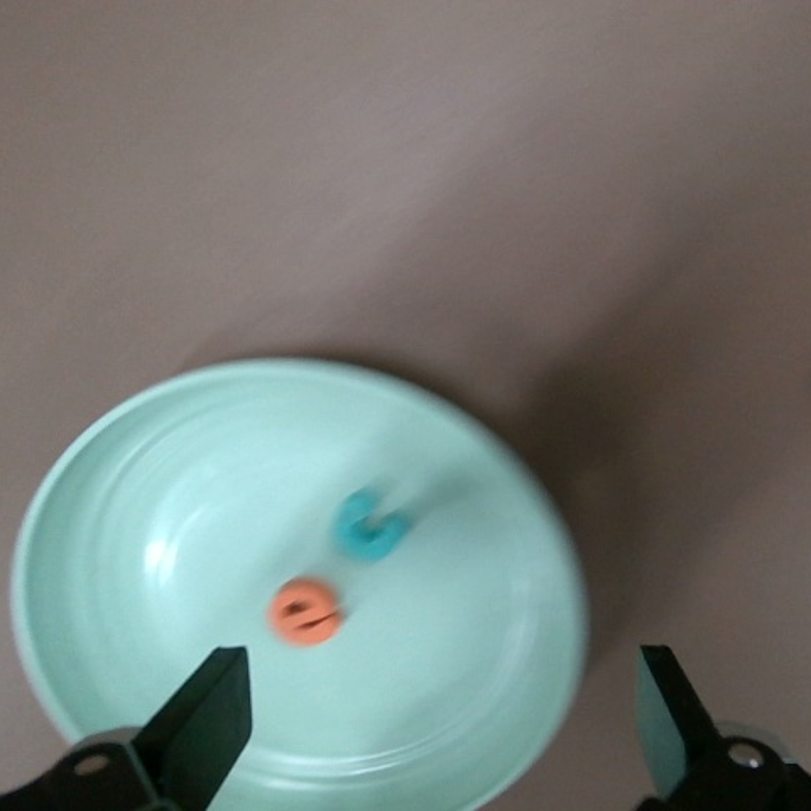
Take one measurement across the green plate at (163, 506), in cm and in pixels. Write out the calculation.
Real size ≈ 19.2 cm
Edge pixels: (10, 585), (582, 585)
Size in pixels = 582 - 10 = 572 px
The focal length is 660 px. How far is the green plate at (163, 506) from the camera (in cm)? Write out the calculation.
Distance = focal length × real size / size in pixels = 660 × 19.2 / 572 = 22.2 cm
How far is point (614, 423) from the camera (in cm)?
23.3
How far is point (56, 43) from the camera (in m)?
0.198
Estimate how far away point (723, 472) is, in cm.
23.9
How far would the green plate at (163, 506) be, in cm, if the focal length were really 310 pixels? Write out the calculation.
Distance = focal length × real size / size in pixels = 310 × 19.2 / 572 = 10.4 cm
